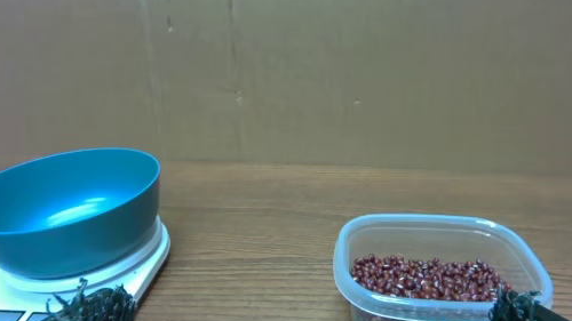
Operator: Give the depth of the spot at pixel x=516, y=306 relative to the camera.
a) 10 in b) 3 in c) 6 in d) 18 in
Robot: b)
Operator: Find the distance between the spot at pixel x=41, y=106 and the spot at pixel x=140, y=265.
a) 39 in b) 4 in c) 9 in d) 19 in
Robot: d)
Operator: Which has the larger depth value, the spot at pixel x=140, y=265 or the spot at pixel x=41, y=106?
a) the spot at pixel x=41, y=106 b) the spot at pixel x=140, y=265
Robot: a)
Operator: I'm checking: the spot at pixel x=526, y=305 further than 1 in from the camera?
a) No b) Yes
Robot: b)
